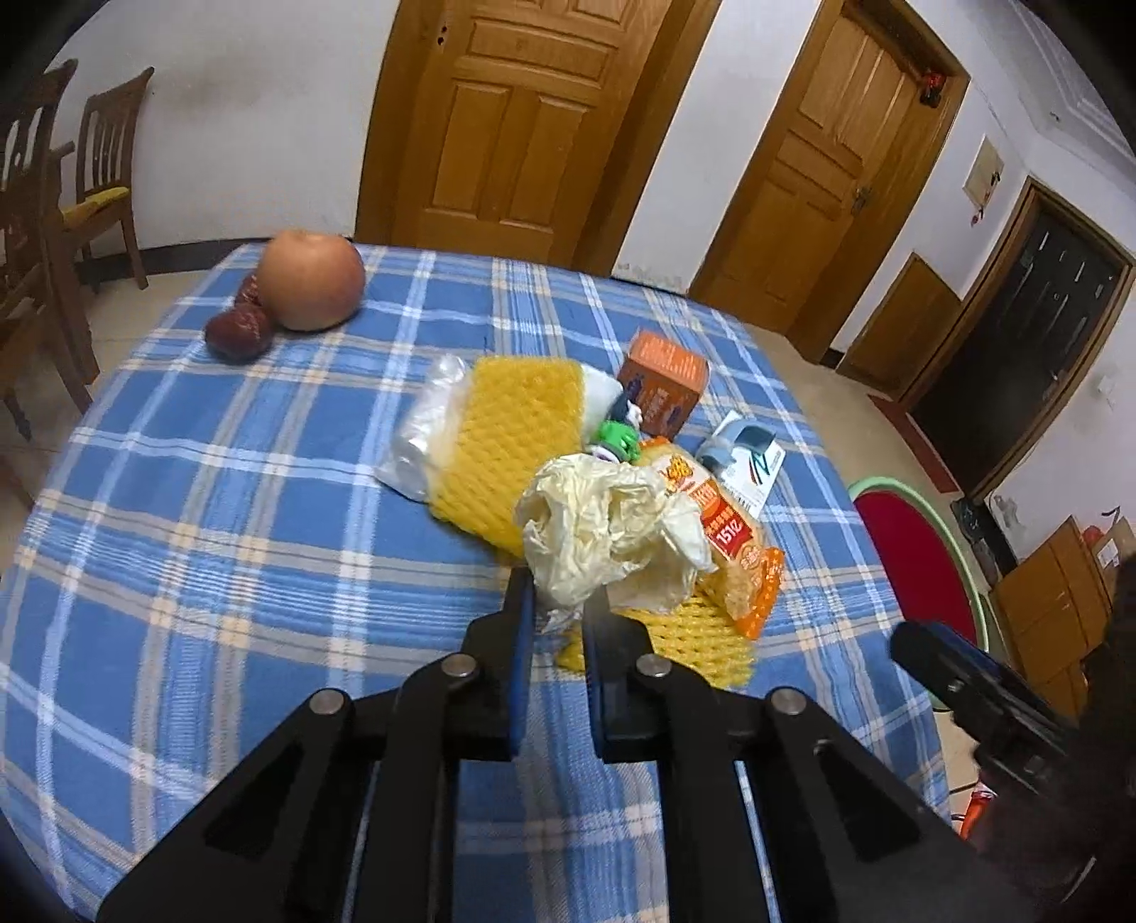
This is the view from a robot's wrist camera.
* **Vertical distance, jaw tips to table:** 4.6 cm.
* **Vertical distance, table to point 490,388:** 4.2 cm.
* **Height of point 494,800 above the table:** 0.0 cm.
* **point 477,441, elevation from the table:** 2.4 cm.
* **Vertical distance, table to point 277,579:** 0.0 cm.
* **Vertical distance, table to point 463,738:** 8.8 cm.
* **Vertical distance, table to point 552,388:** 5.2 cm.
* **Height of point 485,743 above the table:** 8.9 cm.
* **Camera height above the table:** 16.2 cm.
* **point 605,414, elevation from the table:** 4.1 cm.
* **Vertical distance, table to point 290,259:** 5.3 cm.
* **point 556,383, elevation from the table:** 5.4 cm.
